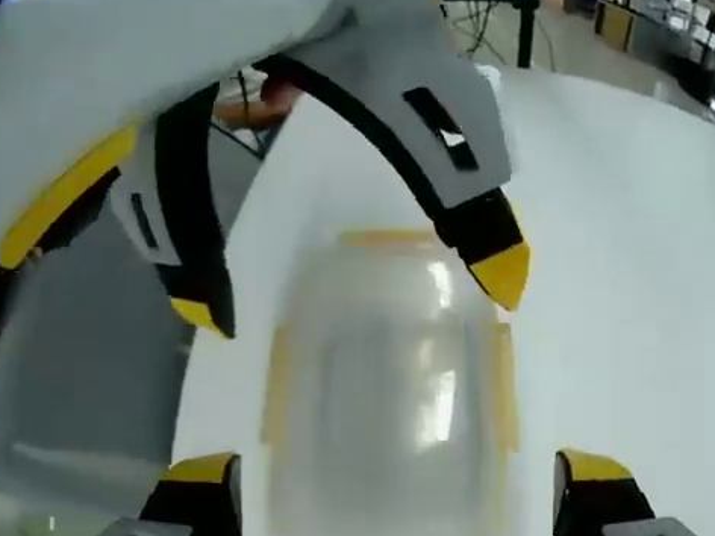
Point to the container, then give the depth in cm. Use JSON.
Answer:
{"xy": [382, 402], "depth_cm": 19.9}

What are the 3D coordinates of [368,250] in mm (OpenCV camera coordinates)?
(9, -15, 271)

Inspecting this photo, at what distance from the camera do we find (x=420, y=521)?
0.149 m

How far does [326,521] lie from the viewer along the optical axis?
0.523 feet

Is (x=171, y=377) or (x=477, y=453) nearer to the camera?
(x=477, y=453)

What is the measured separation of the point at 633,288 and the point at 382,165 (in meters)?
0.277

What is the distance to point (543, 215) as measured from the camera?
0.849 feet

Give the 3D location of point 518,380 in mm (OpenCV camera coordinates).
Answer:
(108, 75, 186)

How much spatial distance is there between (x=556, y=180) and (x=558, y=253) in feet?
0.330

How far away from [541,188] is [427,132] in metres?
0.274

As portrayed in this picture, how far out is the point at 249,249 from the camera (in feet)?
1.000

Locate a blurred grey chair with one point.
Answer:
[71,371]

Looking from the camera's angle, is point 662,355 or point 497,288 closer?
point 497,288

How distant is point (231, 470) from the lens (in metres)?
0.081

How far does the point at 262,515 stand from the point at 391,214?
0.270m

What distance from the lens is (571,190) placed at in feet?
0.888

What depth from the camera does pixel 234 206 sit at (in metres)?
0.363

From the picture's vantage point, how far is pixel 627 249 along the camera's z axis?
0.221 m
